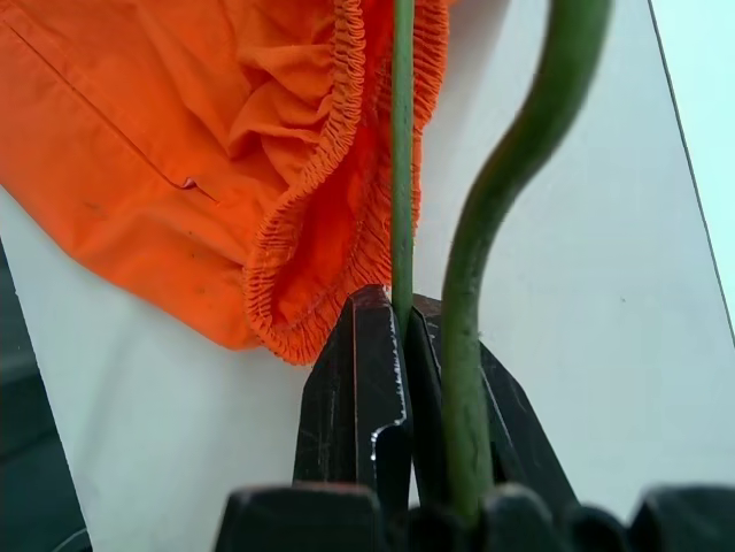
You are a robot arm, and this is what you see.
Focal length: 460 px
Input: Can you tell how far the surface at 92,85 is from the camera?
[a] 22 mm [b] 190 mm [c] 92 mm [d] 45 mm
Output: b
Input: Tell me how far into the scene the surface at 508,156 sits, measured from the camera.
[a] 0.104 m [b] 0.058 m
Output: b
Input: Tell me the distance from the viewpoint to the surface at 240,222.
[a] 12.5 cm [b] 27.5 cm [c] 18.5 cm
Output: c
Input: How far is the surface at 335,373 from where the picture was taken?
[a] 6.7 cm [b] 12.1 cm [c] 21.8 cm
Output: a
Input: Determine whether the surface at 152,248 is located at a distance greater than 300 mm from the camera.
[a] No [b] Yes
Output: a
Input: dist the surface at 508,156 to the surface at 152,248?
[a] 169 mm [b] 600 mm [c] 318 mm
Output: a
